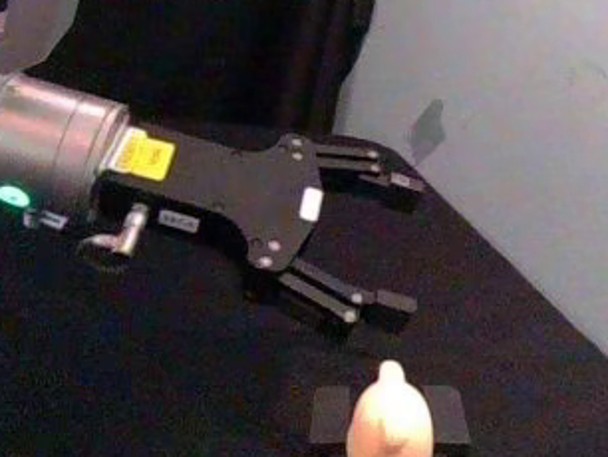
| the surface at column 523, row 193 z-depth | 26.1 inches |
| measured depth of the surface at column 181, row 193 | 13.6 inches |
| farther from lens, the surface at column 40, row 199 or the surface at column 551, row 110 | the surface at column 551, row 110 |
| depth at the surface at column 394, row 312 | 13.3 inches |
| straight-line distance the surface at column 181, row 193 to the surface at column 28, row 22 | 3.7 inches |
